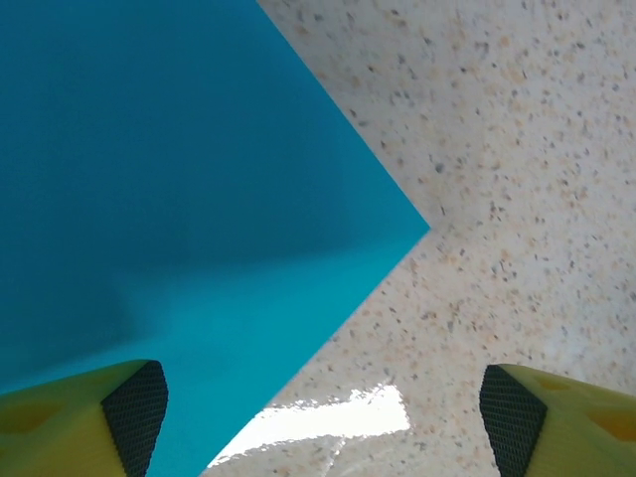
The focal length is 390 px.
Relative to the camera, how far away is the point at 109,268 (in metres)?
0.102

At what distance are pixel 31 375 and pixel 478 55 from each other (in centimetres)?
16.4

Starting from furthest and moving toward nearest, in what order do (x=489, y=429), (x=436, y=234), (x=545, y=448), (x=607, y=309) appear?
(x=607, y=309) → (x=436, y=234) → (x=489, y=429) → (x=545, y=448)

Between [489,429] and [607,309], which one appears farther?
[607,309]

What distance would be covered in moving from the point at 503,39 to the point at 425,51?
0.032m

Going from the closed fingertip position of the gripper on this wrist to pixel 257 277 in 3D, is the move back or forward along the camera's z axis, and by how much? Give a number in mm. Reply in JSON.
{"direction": "forward", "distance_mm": 22}

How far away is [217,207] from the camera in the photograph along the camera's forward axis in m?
0.109

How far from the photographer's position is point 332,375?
12.8 cm

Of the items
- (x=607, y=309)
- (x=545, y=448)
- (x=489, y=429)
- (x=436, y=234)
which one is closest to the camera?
(x=545, y=448)

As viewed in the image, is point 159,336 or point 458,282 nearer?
point 159,336

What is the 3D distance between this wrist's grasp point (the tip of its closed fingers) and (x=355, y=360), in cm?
3.9

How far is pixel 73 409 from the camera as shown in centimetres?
6.7

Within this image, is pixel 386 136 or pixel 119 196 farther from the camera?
pixel 386 136

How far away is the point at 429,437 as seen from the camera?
5.72 inches

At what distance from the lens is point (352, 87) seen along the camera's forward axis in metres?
0.117

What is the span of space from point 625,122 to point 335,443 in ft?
0.561

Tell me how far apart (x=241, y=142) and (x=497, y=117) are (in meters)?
0.091

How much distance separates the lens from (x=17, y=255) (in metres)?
0.094

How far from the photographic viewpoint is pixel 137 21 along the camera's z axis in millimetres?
96

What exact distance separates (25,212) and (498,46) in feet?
0.498

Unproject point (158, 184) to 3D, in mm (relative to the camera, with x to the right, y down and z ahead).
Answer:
(-43, -14, 103)

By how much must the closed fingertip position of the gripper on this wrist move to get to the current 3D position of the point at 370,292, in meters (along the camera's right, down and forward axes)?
(0.016, -0.016, 0.035)

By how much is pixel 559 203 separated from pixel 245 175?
12.3cm

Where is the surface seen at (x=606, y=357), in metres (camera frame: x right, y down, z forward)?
(0.131, 0.054, 0.173)

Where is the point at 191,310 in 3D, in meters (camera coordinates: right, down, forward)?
(-0.036, 0.021, 0.110)

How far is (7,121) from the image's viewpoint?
90mm

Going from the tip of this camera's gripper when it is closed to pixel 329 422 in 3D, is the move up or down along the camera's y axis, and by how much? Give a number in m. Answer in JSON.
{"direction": "down", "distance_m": 0.028}
